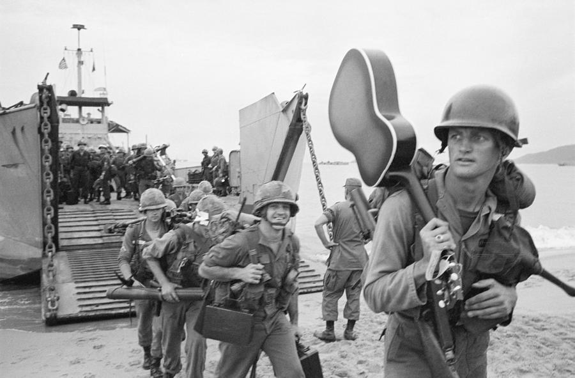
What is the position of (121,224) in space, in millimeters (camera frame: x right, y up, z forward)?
(-1891, -407, 5836)

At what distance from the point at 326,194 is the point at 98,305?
4267 centimetres

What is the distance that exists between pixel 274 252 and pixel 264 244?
0.34 feet

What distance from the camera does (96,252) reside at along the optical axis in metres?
9.80

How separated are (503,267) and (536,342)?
4.97 metres

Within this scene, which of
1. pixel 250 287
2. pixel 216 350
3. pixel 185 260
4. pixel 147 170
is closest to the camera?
pixel 250 287

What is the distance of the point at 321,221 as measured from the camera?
246 inches

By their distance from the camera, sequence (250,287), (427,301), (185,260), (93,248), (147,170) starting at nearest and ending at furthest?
(427,301)
(250,287)
(185,260)
(93,248)
(147,170)

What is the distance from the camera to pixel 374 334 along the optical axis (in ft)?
21.3

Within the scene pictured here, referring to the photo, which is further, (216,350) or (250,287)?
(216,350)

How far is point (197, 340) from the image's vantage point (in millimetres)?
4246

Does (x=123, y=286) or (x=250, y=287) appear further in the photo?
(x=123, y=286)

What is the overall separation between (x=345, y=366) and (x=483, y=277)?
3.82 meters

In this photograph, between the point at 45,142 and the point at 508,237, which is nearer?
the point at 508,237

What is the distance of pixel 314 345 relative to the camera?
6141 millimetres

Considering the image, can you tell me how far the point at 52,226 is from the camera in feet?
24.6

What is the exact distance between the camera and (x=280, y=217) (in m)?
3.63

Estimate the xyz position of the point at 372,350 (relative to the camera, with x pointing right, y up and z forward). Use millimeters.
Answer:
(967, -1838, 5863)

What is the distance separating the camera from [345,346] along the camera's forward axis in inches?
237

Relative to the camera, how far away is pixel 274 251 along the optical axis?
3.63m

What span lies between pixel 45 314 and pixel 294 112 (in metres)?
4.47

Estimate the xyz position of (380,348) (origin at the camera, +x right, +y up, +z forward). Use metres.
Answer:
(1.07, -1.83, 5.91)

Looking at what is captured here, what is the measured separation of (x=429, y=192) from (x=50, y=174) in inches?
279
